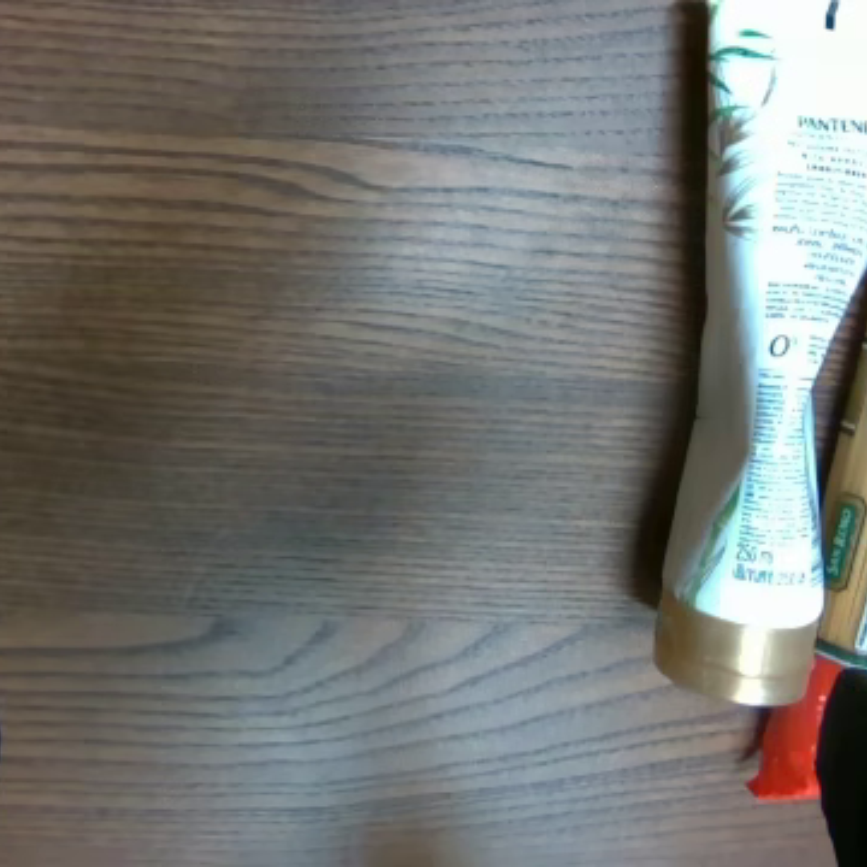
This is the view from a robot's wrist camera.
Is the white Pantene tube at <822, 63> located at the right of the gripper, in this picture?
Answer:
yes
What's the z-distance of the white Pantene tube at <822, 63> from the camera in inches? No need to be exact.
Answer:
9
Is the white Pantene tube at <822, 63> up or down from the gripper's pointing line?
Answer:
up
